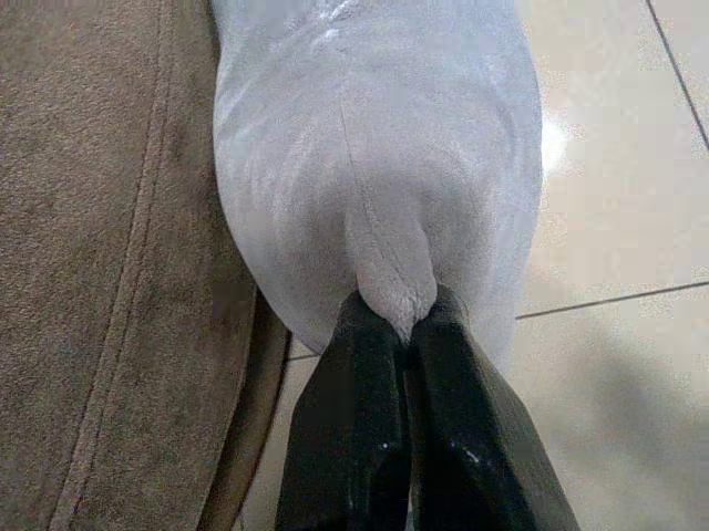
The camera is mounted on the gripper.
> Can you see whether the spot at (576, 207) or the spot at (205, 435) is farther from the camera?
the spot at (576, 207)
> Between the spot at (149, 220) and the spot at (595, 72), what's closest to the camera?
the spot at (149, 220)
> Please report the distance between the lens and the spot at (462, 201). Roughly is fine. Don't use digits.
ten centimetres
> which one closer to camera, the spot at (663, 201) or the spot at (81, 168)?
the spot at (81, 168)
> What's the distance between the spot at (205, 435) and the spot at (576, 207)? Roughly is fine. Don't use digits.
forty-two centimetres
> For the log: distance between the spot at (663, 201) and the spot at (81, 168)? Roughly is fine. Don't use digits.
fifty-one centimetres
